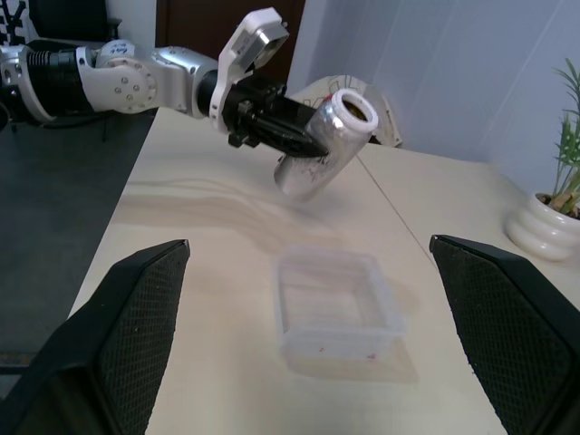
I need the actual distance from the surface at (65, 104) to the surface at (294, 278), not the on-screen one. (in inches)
11.1 in
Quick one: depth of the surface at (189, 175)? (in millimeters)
505 mm
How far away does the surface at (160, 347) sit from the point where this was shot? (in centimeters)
7.9 cm
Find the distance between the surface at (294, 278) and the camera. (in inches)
15.0 in
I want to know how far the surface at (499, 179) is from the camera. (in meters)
0.825 m
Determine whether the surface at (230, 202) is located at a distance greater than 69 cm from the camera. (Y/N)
N
